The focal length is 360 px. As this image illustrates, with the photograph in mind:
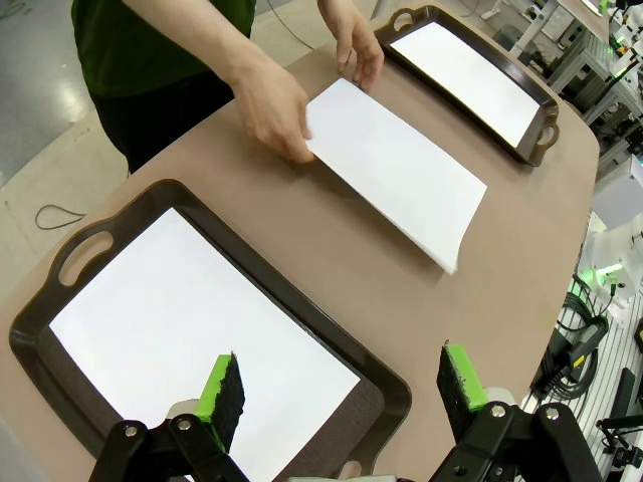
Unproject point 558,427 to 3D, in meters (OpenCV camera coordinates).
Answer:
(0.067, 0.051, 0.078)

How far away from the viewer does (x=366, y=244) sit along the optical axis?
45.7cm

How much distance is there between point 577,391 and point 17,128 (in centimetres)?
240.7

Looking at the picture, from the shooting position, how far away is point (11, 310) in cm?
32.1

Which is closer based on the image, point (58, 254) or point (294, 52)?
point (58, 254)

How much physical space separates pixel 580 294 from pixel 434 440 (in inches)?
23.29

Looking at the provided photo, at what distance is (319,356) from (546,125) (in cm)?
67.1

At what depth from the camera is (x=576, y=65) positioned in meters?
1.48

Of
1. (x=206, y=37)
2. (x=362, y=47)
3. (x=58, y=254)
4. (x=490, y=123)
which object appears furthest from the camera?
(x=490, y=123)

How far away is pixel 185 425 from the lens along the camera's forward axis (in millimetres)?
91

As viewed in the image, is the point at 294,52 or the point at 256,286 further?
the point at 294,52

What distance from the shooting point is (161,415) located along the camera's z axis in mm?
325

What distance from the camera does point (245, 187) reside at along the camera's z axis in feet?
1.47

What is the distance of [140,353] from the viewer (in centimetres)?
34.5

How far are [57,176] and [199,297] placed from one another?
1429 mm

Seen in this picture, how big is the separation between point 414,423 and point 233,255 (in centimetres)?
29.0

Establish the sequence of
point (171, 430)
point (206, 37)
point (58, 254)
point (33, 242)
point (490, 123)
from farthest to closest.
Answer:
point (33, 242) > point (490, 123) > point (206, 37) > point (58, 254) > point (171, 430)

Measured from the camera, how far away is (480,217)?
1.702 ft

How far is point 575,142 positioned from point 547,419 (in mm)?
855

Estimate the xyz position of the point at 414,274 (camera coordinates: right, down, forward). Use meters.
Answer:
(0.121, 0.037, 0.457)

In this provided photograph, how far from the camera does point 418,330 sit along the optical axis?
1.412ft

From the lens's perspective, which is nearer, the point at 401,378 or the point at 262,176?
the point at 401,378

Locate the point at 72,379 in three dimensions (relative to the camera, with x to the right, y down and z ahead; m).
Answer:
(-0.273, 0.147, 0.317)
